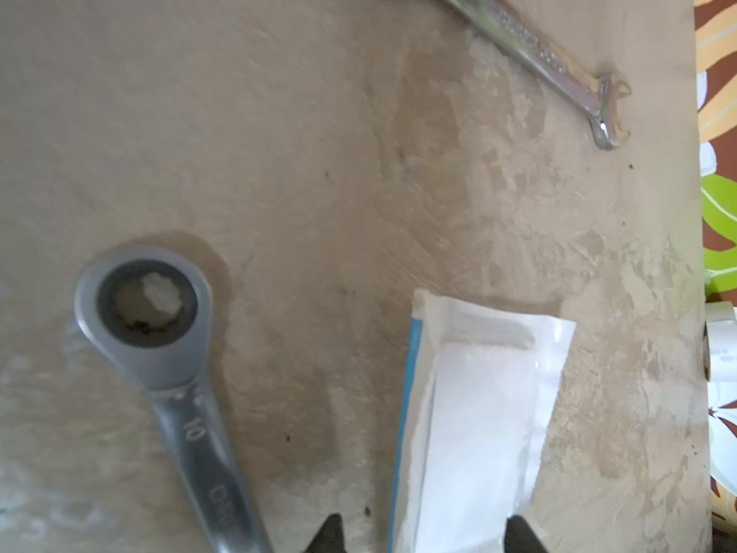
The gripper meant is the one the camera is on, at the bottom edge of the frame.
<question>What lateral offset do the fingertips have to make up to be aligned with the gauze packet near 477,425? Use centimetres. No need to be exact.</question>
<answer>2 centimetres right</answer>
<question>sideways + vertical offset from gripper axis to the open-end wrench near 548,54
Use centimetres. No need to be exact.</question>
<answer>5 centimetres right and 11 centimetres up</answer>
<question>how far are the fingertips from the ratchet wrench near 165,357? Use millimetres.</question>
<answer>72 millimetres</answer>
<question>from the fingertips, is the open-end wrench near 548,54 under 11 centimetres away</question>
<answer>no</answer>
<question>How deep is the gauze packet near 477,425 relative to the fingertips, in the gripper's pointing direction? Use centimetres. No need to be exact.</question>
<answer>5 centimetres</answer>
